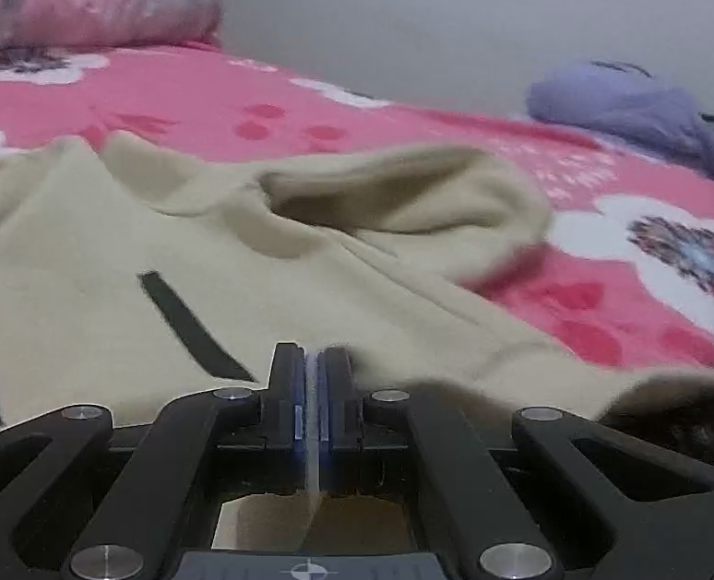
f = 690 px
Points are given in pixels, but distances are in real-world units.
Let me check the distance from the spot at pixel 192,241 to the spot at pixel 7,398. 156 mm.
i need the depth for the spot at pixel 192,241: 378 mm.
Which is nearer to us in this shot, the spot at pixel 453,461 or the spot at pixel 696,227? The spot at pixel 453,461.
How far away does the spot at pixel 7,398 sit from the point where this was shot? 249 mm.
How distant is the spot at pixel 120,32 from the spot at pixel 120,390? 857 mm.
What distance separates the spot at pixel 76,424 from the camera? 90 mm.
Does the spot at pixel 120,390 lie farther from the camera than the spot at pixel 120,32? No.
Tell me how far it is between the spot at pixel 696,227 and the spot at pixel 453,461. 569 mm.
